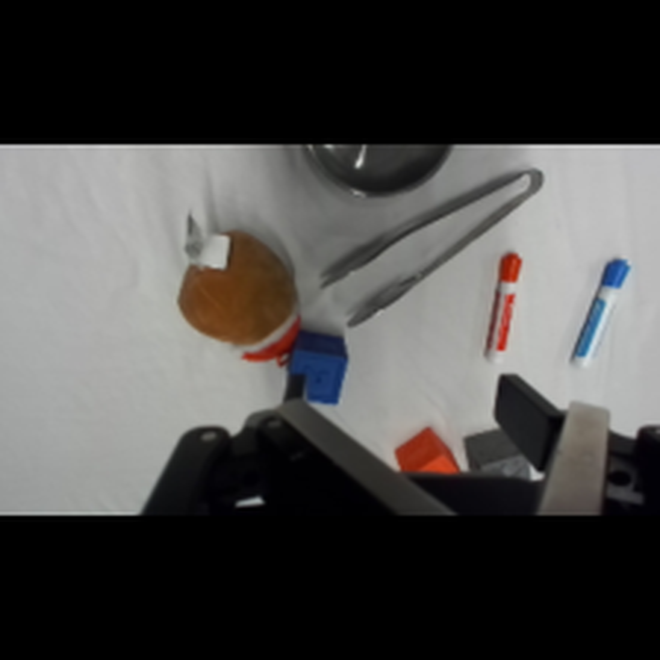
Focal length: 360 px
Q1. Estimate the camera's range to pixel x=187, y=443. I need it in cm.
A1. That's 9.7 cm.

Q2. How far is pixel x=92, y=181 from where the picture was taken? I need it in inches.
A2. It's 13.2 in away.

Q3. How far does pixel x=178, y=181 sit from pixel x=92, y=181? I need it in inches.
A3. 3.1 in or so.

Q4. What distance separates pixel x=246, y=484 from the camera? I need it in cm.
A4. About 10.1 cm from the camera.

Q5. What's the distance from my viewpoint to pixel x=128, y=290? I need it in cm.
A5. Roughly 37.1 cm from the viewpoint.

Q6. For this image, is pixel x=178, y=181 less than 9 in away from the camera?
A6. No.

